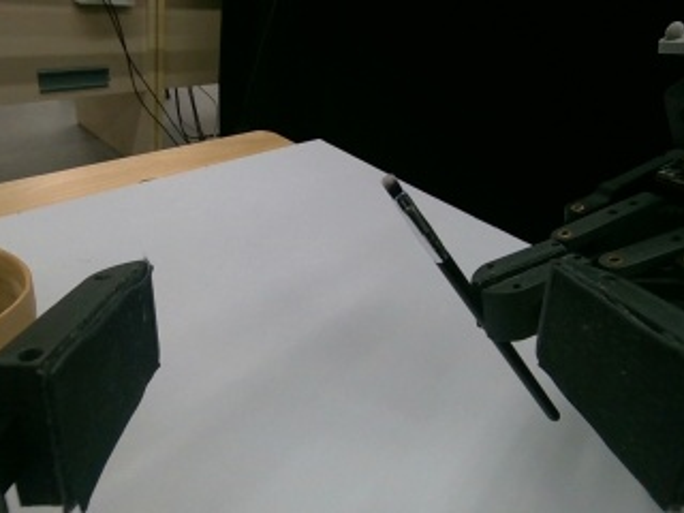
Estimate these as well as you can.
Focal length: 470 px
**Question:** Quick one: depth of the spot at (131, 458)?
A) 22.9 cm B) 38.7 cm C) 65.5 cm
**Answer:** A

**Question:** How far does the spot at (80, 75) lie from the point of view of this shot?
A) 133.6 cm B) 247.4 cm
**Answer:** A

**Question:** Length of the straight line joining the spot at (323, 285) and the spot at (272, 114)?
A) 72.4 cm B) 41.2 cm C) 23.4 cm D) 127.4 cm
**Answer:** D

